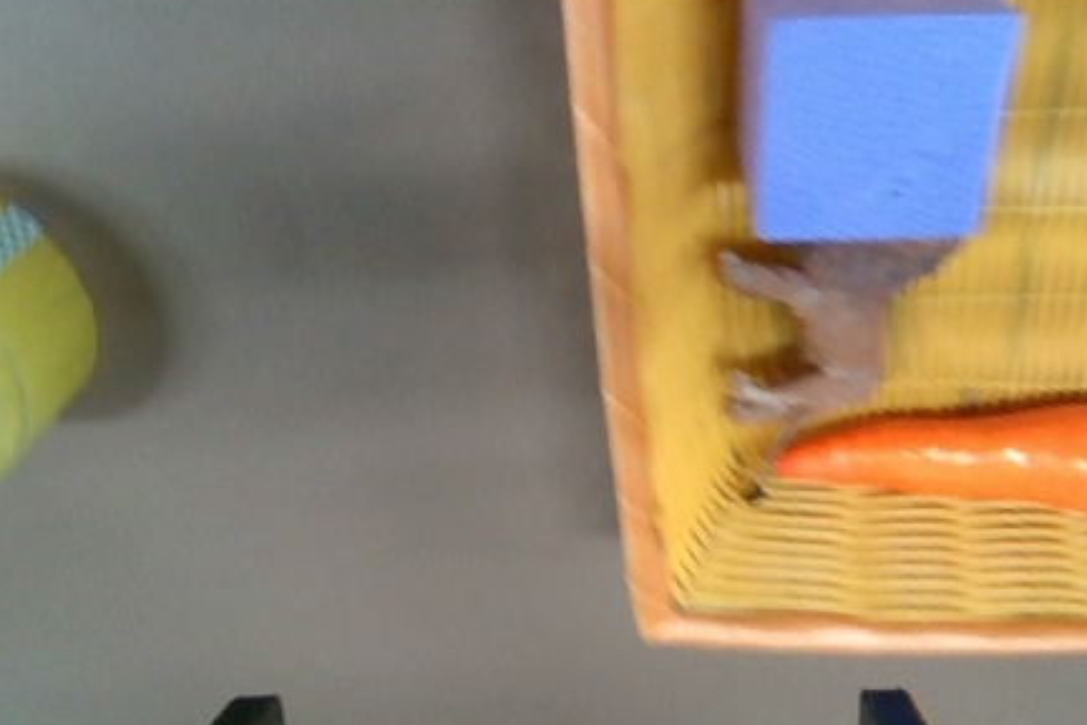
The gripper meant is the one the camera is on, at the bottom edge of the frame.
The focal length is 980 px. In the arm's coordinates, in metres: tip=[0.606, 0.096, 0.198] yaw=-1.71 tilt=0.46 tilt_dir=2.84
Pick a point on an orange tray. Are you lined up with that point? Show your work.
Orange tray: at (600, 247)
Going straight down, the gripper lands at: (633, 316)
Error right in the picture: about -0.008 m
Error up in the picture: about 0.022 m
Picture right, in the arm's axes = (cos(yaw), sin(yaw)) = (cos(-1.71), sin(-1.71)) = (-0.139, -0.990)
Picture up, in the arm's axes = (-sin(yaw), cos(yaw)) = (0.990, -0.139)
Move = error right * picture right + error up * picture up = -0.008 * (-0.139, -0.990) + 0.022 * (0.990, -0.139) = (0.023, 0.005) m
Target = tip + move = (0.606, 0.096) + (0.023, 0.005) = (0.629, 0.101) m
Length of the move = sqrt(0.023^2 + 0.005^2) = 0.024 m
Lined up (within 0.02 m)? 0.024 >= 0.02, so no
